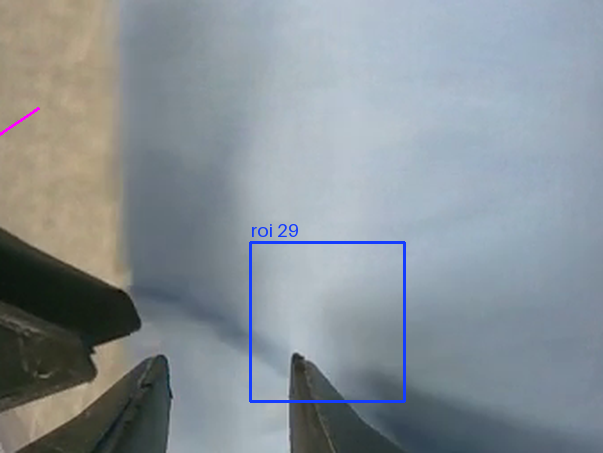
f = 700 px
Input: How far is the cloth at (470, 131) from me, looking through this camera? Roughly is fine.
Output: 18 cm
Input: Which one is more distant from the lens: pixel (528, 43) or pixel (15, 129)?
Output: pixel (15, 129)
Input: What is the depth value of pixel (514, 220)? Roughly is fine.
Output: 17 cm
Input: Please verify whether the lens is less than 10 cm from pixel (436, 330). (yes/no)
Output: no
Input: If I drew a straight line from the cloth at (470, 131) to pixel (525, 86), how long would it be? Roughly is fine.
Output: 2 cm
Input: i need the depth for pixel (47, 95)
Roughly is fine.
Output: 46 cm
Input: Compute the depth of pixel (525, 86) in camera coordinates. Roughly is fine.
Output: 16 cm
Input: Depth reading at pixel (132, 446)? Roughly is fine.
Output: 11 cm
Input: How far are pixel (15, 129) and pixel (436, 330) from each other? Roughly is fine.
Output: 44 cm
